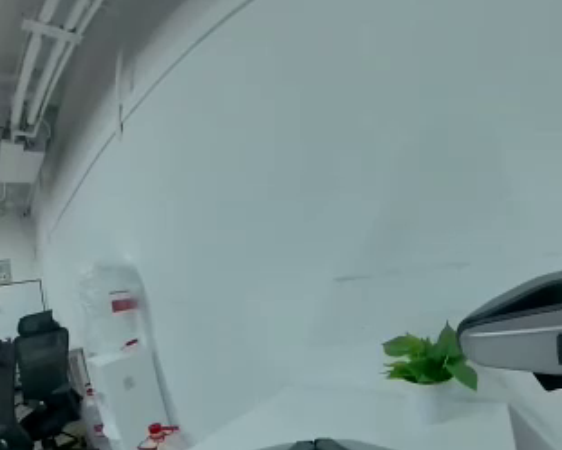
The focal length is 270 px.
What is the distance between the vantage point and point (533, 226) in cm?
44.1

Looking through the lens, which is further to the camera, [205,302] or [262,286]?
[205,302]

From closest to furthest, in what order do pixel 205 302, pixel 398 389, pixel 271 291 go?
pixel 398 389 < pixel 271 291 < pixel 205 302

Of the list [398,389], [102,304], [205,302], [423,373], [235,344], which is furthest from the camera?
[102,304]

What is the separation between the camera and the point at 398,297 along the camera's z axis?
0.59 meters

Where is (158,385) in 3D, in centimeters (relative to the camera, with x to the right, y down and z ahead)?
(-67.7, 80.4, 120.8)

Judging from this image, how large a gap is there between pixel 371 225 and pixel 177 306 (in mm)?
901

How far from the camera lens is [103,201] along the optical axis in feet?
5.67

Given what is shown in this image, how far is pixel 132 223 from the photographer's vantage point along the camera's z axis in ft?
4.70

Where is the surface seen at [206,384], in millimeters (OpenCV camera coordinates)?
(-329, 646, 992)

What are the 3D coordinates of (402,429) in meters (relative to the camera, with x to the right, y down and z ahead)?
(0.240, 0.388, 0.398)

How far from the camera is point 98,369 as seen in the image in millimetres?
1057

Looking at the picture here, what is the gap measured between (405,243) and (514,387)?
416 millimetres

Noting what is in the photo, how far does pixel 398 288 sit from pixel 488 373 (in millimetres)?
288

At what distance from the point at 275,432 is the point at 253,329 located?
407 millimetres

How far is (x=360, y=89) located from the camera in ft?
2.35

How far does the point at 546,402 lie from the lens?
0.34 m

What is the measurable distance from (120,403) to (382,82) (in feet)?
5.31

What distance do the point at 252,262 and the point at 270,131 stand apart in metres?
0.42

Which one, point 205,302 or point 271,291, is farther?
point 205,302

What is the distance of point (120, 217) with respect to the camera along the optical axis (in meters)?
1.55

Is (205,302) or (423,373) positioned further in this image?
(205,302)

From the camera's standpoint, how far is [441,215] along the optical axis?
0.56 metres
